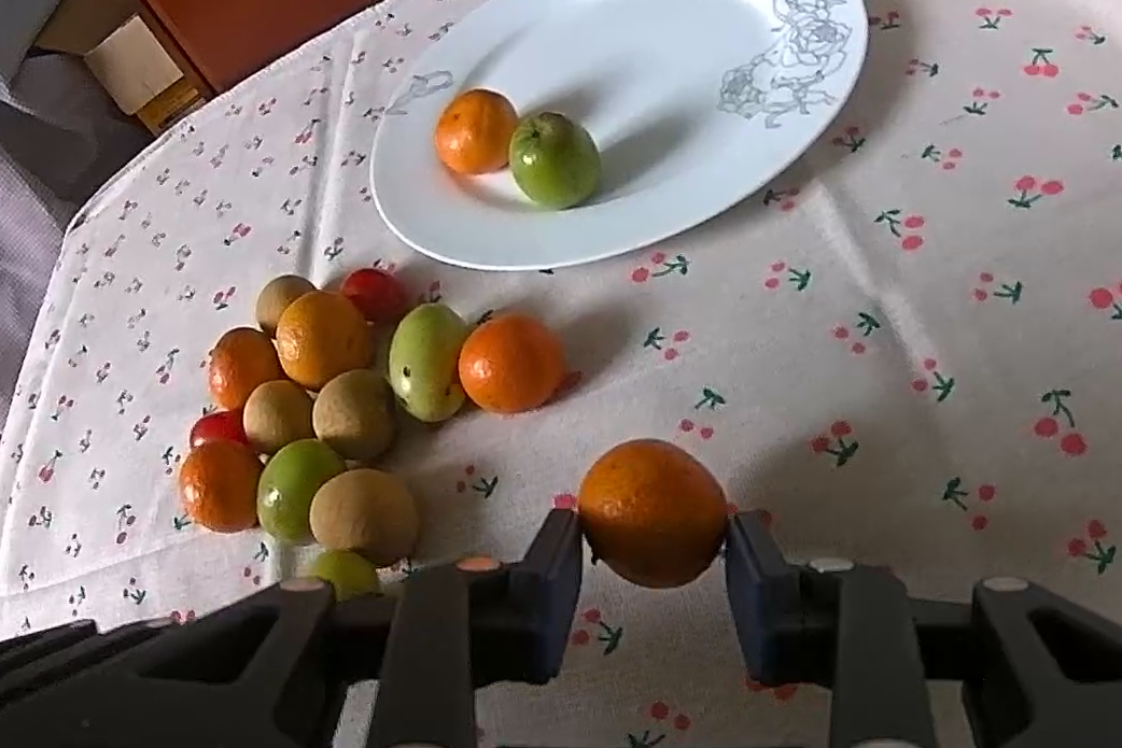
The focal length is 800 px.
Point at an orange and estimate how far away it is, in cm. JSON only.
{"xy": [650, 509], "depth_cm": 13.4}
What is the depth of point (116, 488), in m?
0.278
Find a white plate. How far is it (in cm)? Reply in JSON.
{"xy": [704, 52], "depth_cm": 29.9}
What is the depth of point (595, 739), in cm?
16.7
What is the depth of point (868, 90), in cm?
26.6
